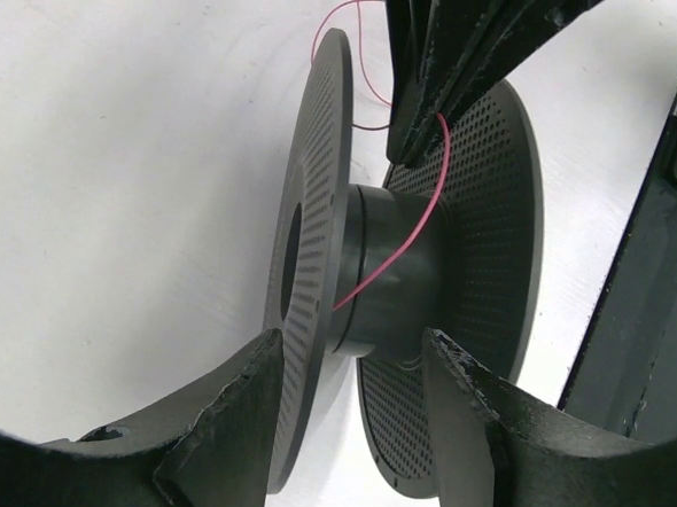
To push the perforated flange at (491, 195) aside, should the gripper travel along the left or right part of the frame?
Right
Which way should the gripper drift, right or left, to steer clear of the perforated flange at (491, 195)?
Left
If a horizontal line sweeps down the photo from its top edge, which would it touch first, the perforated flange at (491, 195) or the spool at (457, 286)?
The perforated flange
